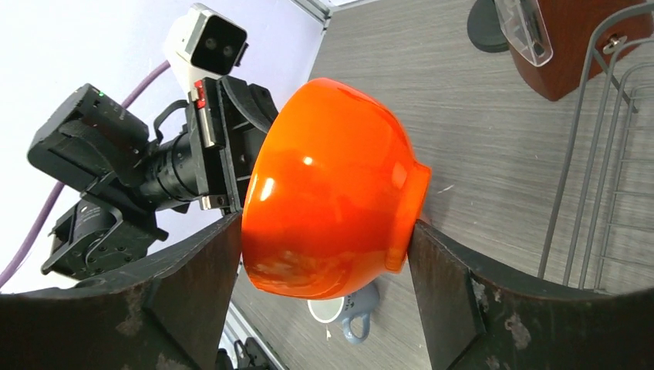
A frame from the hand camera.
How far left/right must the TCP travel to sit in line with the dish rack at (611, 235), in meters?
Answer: Right: 0.269 meters
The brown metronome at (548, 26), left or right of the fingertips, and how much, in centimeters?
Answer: Right: 20.2 centimeters
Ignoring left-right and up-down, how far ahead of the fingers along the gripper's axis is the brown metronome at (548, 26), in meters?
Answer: 0.221 meters
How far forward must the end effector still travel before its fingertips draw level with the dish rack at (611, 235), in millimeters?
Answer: 80 millimeters
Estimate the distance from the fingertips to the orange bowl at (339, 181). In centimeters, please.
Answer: 3.3 centimeters
